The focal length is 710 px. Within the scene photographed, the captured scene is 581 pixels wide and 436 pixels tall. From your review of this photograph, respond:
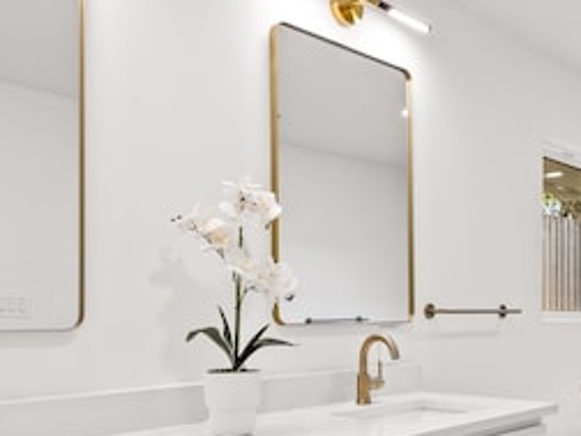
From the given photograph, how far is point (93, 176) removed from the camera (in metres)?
1.78

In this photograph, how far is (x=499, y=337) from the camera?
271 cm

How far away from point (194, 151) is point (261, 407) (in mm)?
711

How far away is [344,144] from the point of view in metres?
2.28

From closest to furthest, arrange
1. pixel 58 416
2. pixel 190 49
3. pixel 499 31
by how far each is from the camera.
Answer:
pixel 58 416, pixel 190 49, pixel 499 31

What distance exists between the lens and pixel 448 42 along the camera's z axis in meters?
2.70

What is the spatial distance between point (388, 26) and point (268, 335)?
1155 millimetres

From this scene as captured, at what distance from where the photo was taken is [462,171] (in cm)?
267

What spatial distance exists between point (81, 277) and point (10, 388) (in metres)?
0.28

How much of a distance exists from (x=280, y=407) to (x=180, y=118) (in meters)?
0.82

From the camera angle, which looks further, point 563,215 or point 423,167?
point 563,215

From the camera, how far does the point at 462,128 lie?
2.71 m

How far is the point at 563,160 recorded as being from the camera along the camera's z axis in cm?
331

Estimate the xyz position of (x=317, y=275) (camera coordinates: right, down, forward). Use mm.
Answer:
(88, 177, 2161)

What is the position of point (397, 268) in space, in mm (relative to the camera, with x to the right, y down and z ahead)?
(367, 173, 2375)

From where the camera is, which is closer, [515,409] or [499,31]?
[515,409]

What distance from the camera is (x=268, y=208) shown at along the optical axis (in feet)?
5.89

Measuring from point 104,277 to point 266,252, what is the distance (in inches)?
18.2

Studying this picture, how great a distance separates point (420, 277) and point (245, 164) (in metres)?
0.78

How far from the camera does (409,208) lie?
2.44 metres

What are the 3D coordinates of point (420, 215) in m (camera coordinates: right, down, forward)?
(0.47, -0.01, 2.49)

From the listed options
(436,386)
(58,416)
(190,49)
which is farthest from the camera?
(436,386)

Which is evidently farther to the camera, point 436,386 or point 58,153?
point 436,386
